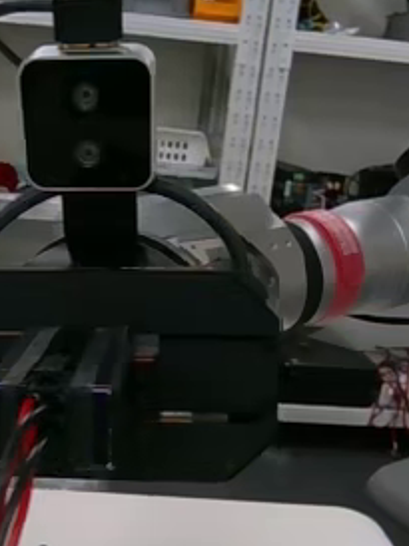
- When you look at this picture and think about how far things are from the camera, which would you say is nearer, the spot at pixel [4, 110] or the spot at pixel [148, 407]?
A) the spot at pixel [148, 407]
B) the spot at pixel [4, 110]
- A)
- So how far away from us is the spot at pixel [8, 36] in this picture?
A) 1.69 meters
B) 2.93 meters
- B)
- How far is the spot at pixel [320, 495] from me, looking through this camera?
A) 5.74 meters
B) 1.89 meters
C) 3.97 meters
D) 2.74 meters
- D)
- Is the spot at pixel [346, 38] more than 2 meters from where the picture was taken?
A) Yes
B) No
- A)
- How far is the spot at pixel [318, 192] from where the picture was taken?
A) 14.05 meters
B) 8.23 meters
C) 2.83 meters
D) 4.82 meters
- C)
